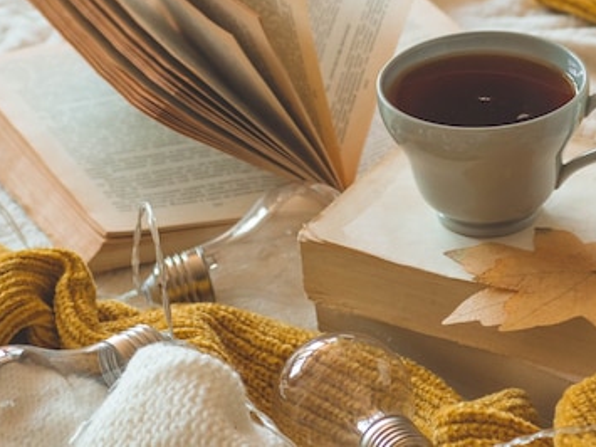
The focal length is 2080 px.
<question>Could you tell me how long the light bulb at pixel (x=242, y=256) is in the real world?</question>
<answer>around 10.9cm</answer>
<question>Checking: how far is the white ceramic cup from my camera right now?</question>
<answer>Approximately 85.6cm.</answer>
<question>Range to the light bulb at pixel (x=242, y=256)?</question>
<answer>That's 97.4cm.</answer>
